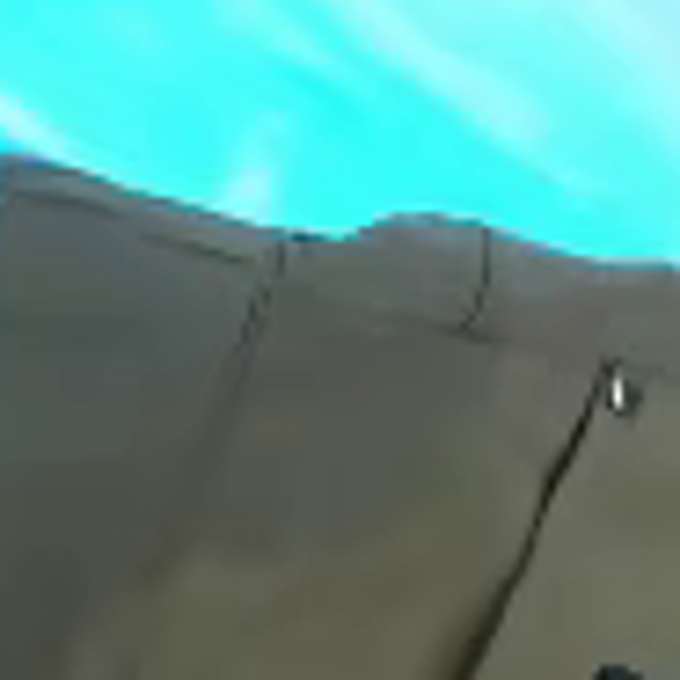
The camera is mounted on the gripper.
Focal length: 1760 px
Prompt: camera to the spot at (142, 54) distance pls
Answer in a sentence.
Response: The spot at (142, 54) lies at roughly 30.4 cm from the camera.

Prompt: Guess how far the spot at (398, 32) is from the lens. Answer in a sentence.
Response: The depth of the spot at (398, 32) is 33.1 cm.

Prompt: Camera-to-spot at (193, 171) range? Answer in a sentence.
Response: The camera sees the spot at (193, 171) at a depth of 30.6 cm.

